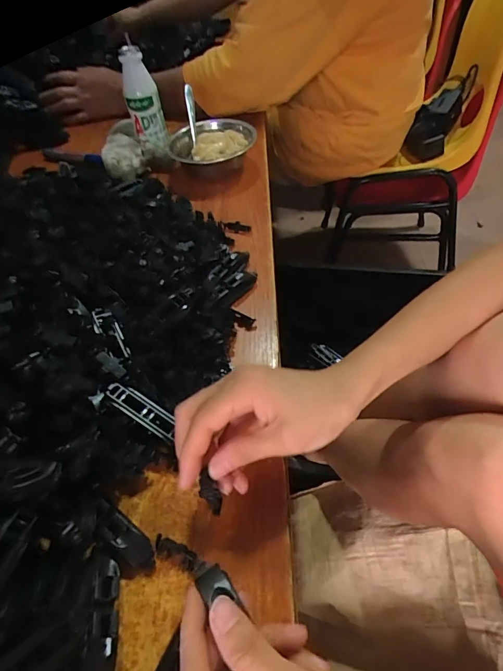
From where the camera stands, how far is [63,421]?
292 millimetres

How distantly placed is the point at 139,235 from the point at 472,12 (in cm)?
101.9

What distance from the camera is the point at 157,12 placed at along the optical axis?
0.926 meters

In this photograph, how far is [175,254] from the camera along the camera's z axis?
41.9 cm

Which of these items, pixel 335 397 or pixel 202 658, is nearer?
pixel 202 658

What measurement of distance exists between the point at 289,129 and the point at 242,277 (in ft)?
1.989

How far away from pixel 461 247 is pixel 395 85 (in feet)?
2.681

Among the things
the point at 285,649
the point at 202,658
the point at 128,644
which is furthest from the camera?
the point at 128,644

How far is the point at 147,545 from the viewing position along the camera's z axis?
0.272 metres

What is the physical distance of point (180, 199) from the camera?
0.533 meters

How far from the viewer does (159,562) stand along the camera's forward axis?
10.50 inches

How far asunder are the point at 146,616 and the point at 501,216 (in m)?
1.683

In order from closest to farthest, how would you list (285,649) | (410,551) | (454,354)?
1. (285,649)
2. (454,354)
3. (410,551)

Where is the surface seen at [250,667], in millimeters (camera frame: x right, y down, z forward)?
(-1, 151, 178)

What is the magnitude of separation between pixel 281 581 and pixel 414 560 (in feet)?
0.887

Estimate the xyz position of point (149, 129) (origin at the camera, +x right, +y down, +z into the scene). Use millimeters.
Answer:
(-159, -320, 610)

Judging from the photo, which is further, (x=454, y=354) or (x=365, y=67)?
(x=365, y=67)

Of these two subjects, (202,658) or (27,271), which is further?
(27,271)

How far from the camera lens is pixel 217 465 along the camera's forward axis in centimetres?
24.7

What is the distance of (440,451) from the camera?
0.280 meters

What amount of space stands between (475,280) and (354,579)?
0.366m

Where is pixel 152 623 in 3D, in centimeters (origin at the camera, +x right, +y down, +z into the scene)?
(-6.2, 18.1, 24.5)

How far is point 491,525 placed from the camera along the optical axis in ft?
0.807
